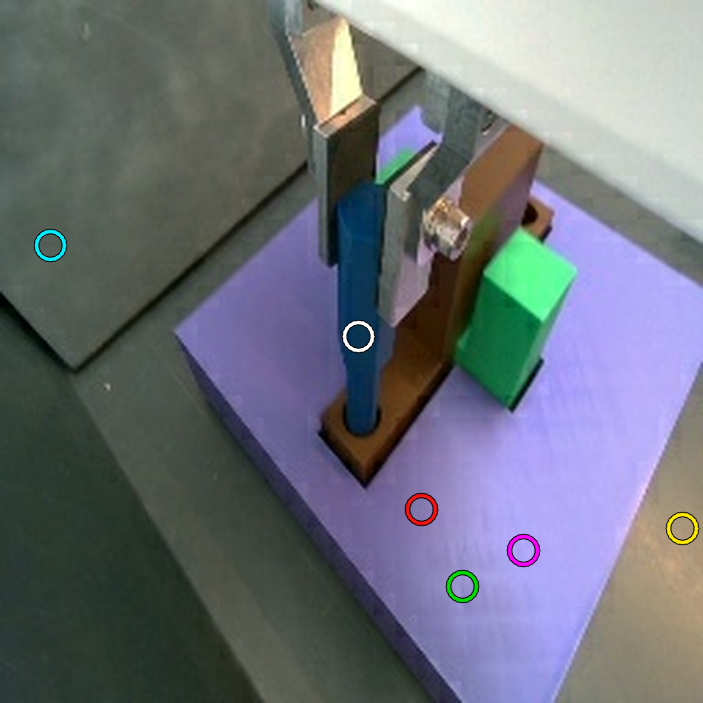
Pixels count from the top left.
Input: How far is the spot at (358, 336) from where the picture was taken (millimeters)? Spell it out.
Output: One hundred sixty-five millimetres.
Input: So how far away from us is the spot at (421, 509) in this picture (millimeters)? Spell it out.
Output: Two hundred one millimetres.
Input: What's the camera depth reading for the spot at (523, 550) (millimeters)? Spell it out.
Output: One hundred ninety millimetres.
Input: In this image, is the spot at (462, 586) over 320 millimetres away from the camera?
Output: No.
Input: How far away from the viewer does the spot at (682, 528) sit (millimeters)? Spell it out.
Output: Two hundred forty-three millimetres.
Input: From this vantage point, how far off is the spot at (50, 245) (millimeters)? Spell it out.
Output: Two hundred ninety-four millimetres.
